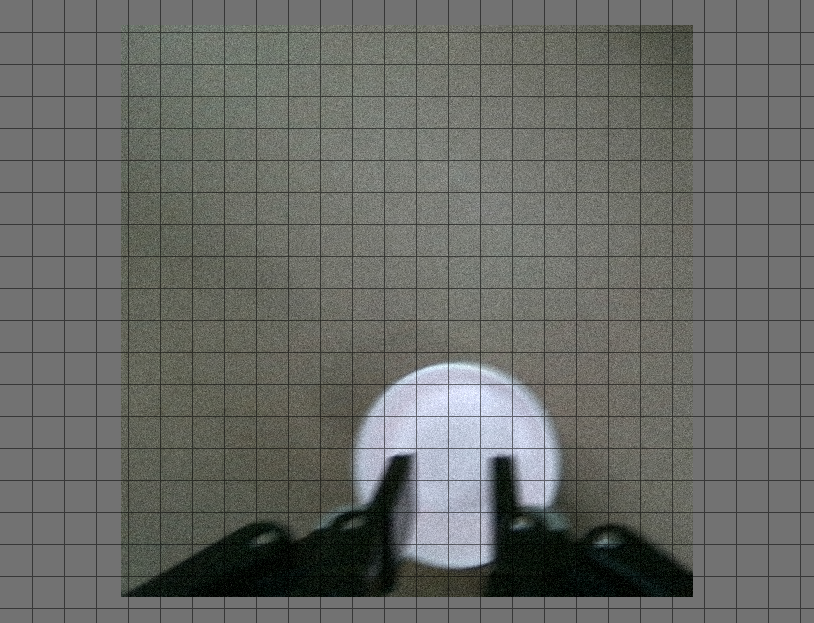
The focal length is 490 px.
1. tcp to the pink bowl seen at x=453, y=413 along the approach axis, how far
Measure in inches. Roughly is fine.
7 inches more.
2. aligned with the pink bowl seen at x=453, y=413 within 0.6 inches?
No.
